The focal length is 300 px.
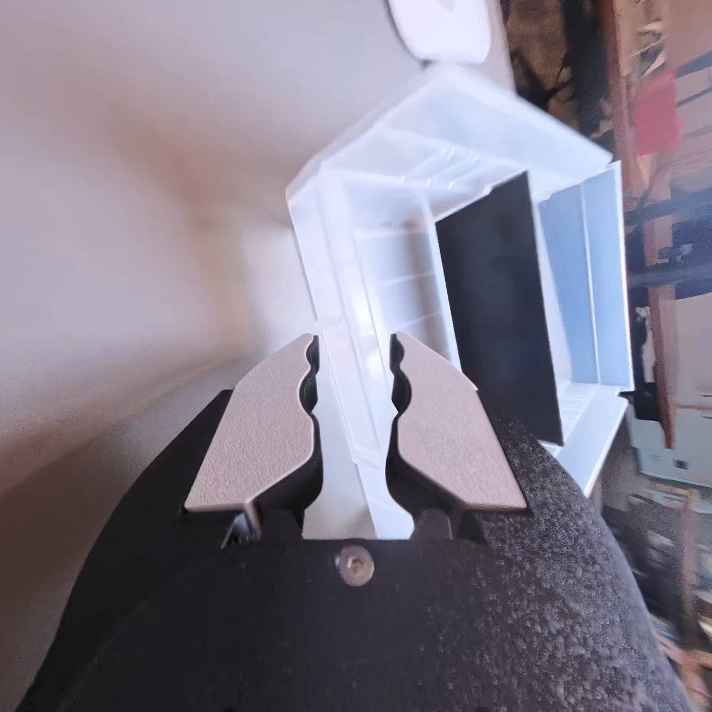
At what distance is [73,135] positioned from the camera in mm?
113

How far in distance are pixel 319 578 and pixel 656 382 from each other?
1.944 meters

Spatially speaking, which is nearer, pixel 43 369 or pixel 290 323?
pixel 43 369

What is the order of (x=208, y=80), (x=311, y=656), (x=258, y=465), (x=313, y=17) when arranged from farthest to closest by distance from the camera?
(x=313, y=17)
(x=208, y=80)
(x=258, y=465)
(x=311, y=656)

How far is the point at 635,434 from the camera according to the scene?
182.65 inches

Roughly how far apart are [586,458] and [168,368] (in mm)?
272

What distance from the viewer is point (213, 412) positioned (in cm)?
8.5

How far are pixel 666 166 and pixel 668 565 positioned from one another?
2.756 metres

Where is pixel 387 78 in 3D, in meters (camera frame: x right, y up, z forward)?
(0.023, 0.206, 0.221)

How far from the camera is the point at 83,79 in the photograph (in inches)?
4.52

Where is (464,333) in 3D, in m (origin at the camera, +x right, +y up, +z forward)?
(0.093, 0.020, 0.257)

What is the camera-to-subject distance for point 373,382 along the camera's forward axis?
5.55 inches

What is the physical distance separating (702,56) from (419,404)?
5.634ft

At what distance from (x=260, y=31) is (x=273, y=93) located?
2.9 centimetres

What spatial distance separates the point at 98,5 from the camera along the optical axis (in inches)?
4.61

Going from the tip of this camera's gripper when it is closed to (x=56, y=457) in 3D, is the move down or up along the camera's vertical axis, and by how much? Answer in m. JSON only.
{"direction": "down", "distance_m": 0.046}

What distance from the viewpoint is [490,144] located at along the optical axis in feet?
0.469

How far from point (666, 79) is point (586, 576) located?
5.655ft

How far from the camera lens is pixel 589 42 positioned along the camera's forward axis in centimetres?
102.6

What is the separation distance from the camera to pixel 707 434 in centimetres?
402.5

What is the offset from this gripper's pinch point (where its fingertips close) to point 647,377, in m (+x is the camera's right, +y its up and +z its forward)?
(1.527, -0.120, 1.421)

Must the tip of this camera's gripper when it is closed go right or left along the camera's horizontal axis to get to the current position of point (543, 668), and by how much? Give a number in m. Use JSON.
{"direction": "right", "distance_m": 0.025}

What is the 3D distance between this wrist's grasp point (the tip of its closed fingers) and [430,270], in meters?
0.143

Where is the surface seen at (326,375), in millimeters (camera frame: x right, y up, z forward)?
(-19, -12, 186)

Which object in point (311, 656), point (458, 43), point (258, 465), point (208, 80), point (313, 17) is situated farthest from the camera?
point (458, 43)

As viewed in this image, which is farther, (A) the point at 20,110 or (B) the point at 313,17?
(B) the point at 313,17
